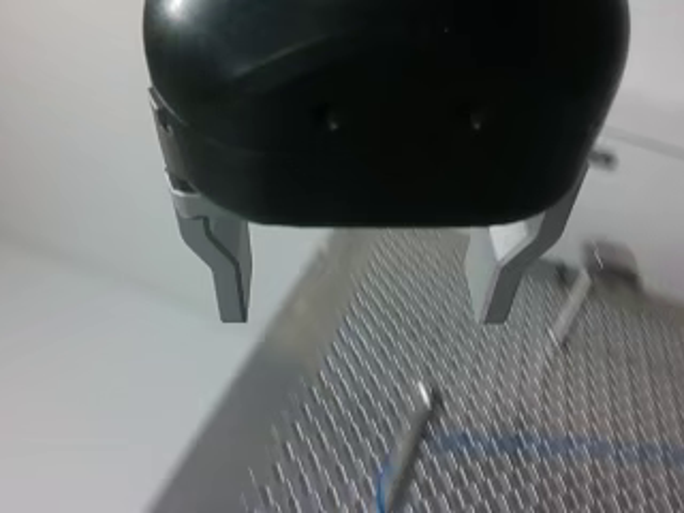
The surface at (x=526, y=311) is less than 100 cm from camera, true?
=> yes
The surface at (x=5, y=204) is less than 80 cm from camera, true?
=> no
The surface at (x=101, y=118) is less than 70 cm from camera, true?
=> no
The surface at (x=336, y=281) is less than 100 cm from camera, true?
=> yes
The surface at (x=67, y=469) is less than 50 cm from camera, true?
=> no
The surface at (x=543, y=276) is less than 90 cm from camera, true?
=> yes
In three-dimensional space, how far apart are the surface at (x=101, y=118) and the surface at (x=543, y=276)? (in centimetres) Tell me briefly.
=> 104.6 cm
